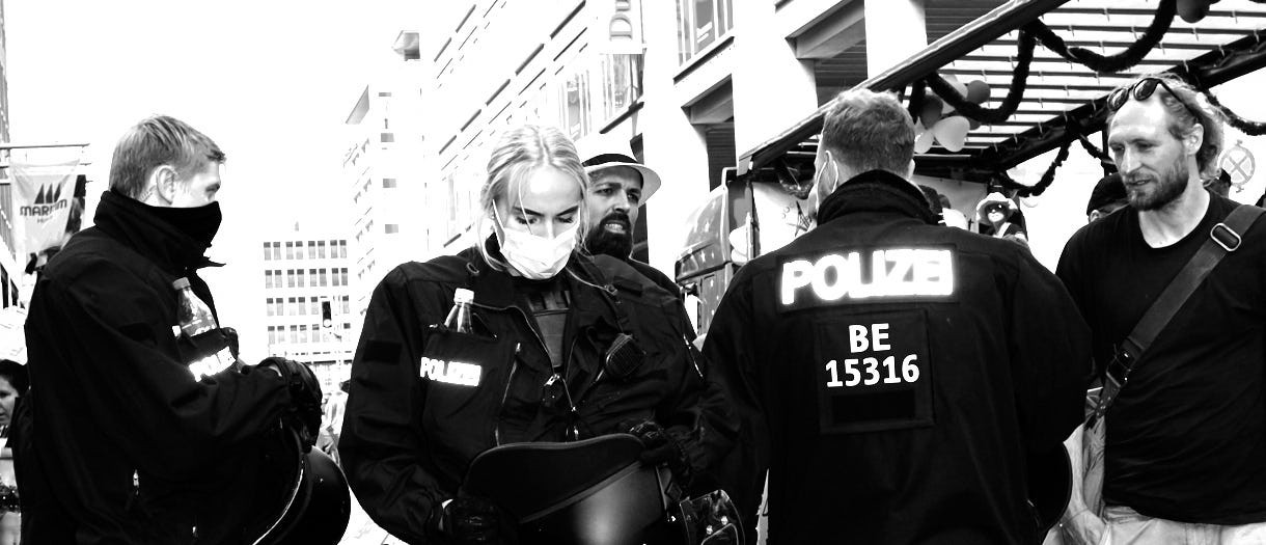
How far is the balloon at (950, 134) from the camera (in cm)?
1161.7
